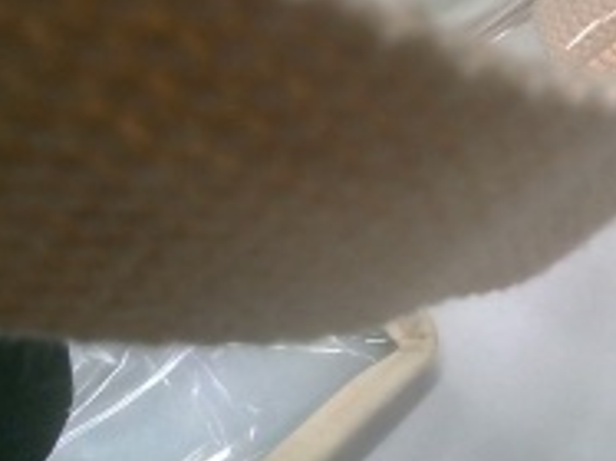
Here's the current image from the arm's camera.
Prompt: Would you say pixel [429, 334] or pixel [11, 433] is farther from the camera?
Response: Pixel [429, 334]

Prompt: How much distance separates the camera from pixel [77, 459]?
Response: 143 millimetres

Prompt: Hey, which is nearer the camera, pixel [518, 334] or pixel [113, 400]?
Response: Pixel [113, 400]

